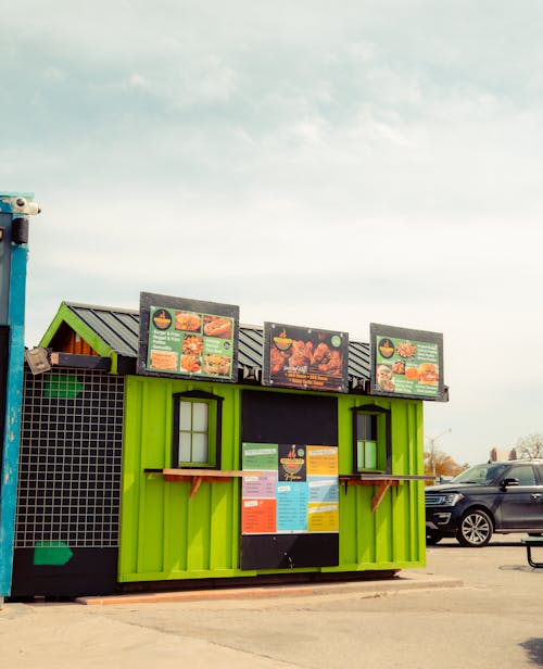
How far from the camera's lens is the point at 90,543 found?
11391 mm

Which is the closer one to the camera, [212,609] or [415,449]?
[212,609]

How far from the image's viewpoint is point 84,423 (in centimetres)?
1155

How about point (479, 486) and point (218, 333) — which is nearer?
point (218, 333)

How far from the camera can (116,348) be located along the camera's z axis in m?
11.9

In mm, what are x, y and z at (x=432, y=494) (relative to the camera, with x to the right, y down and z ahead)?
(3452, 3429, 20000)

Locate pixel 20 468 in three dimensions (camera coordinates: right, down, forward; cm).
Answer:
(-301, 160, 1117)

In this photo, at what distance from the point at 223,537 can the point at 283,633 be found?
341 centimetres

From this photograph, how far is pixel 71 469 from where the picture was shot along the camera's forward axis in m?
11.4

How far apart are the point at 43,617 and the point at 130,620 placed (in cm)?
96

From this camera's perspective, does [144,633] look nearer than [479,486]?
Yes

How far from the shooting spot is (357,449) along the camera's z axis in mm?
13930

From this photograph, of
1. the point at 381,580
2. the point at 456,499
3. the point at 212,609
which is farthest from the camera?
the point at 456,499

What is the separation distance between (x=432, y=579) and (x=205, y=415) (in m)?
4.20

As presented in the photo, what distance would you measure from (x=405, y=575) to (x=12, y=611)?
6.42 m

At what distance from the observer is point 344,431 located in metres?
13.7

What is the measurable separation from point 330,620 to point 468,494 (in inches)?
409

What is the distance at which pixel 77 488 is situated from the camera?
11414 mm

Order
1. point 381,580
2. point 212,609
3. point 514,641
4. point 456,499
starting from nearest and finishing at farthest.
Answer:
point 514,641 → point 212,609 → point 381,580 → point 456,499

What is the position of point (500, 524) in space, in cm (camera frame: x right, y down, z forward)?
(488, 405, 1995)

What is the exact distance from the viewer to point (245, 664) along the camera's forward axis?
7.42m

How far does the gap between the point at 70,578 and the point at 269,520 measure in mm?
2896

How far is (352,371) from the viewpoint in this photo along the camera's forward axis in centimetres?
1426
